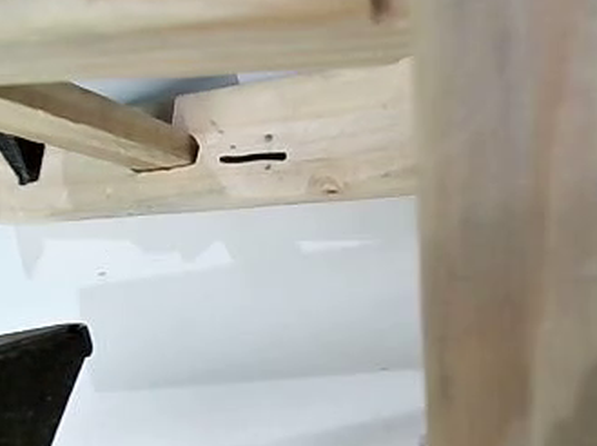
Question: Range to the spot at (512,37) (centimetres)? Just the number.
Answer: 3.6

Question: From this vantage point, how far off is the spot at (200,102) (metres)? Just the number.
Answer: 0.199

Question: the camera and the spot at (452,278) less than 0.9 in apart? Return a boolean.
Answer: false

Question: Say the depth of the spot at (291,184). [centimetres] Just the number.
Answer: 18.2

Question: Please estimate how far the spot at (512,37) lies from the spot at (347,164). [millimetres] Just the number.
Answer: 140

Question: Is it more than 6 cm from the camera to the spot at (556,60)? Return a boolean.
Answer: false

